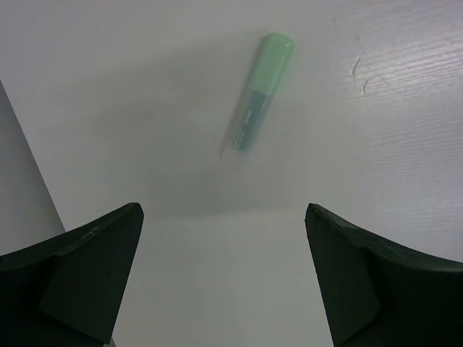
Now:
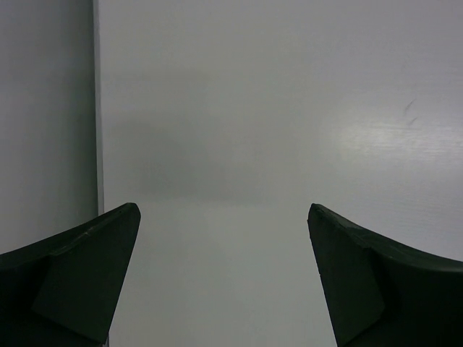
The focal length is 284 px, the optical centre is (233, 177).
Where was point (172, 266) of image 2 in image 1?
[159, 295]
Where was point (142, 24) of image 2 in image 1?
[40, 52]
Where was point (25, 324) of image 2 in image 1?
on the gripper
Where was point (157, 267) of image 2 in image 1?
[146, 298]
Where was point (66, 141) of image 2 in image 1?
[29, 189]
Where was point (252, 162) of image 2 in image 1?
[202, 174]
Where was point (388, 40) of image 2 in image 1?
out of view
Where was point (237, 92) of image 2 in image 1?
[160, 101]
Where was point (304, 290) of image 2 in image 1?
[299, 298]
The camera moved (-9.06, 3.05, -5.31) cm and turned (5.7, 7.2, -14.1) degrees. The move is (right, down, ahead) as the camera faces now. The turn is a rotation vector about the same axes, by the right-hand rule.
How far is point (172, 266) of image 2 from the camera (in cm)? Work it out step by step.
In image 1: (159, 295)
Lens distortion: small
Without the rotation = (159, 295) rotated by (-5.7, -7.2, 14.1) degrees = (82, 308)
Shift in x = 82 - 172 = -90 px
Pixels from centre = 82 - 233 = -151 px
Depth = (focal length * move right - pixels from centre * move ahead) / shift = (284 * (-9.06) - (-151) * (-5.31)) / (-90) = (-2573.04 - 801.81) / (-90) = -3374.85 / (-90) = 37.5 cm
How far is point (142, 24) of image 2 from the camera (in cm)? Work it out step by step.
In image 1: (40, 52)
Lens distortion: small
Without the rotation = (40, 52) rotated by (-5.7, -7.2, 14.1) degrees = (30, 26)
Shift in x = 30 - 142 = -112 px
Pixels from centre = 30 - 233 = -203 px
Depth = (focal length * move right - pixels from centre * move ahead) / shift = (284 * (-9.06) - (-203) * (-5.31)) / (-112) = (-2573.04 - 1077.93) / (-112) = -3650.97 / (-112) = 32.6 cm
